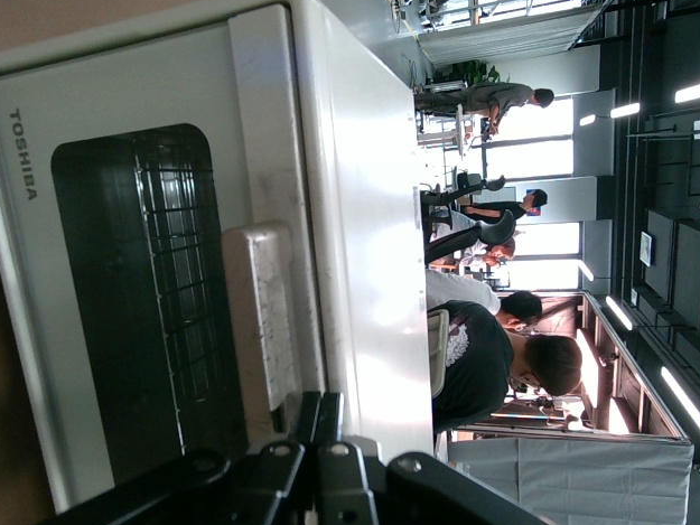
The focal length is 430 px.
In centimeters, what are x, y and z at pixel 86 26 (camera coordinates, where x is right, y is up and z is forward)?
(-10.6, 9.5, 17.3)

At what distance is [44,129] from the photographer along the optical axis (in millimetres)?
198

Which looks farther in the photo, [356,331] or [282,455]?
[356,331]

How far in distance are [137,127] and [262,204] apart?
0.226 ft

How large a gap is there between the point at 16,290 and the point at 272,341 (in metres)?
0.155

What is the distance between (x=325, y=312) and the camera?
0.166 metres

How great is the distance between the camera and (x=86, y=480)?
0.763ft

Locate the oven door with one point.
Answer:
(140, 294)

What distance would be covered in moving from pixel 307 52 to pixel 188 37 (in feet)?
0.163

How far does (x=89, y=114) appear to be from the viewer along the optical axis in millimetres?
187

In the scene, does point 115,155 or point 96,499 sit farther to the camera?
point 115,155

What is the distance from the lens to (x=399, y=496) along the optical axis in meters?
0.100

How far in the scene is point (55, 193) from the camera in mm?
206

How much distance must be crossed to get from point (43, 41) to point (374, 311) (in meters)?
0.186

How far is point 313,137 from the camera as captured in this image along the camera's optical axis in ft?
0.506

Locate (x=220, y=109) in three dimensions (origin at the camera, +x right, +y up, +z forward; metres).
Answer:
(-0.049, 0.058, 0.163)

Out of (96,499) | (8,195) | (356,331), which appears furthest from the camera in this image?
(8,195)

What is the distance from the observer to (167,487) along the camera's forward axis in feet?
0.306
